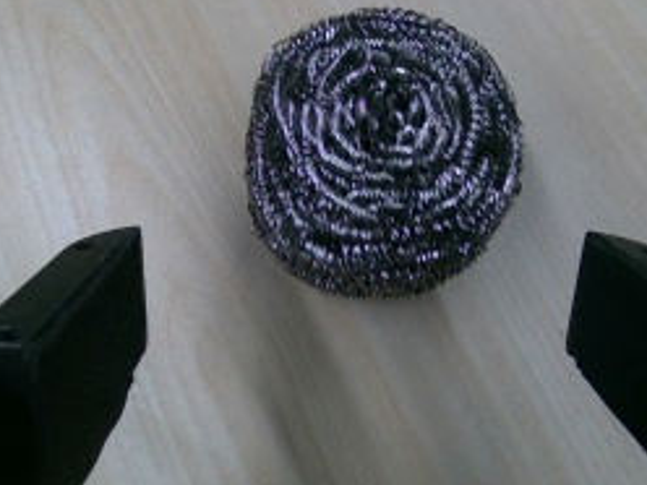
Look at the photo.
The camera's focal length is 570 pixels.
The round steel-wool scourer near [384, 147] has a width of 2 inches.
